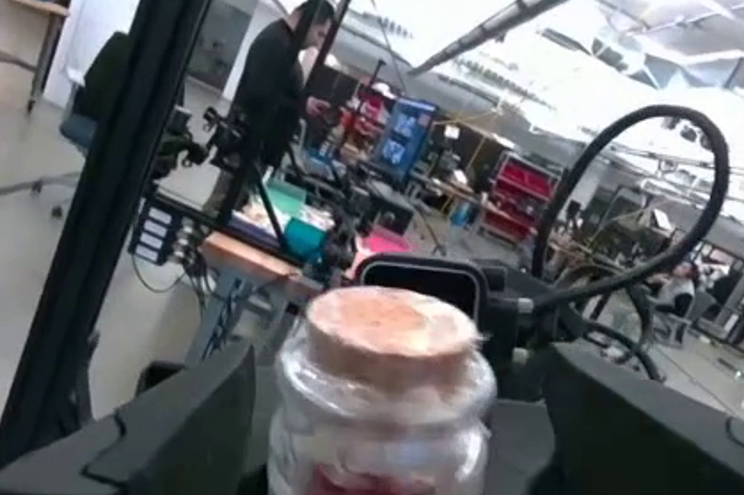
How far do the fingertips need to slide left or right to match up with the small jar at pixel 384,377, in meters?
I'd say 0.005 meters left.

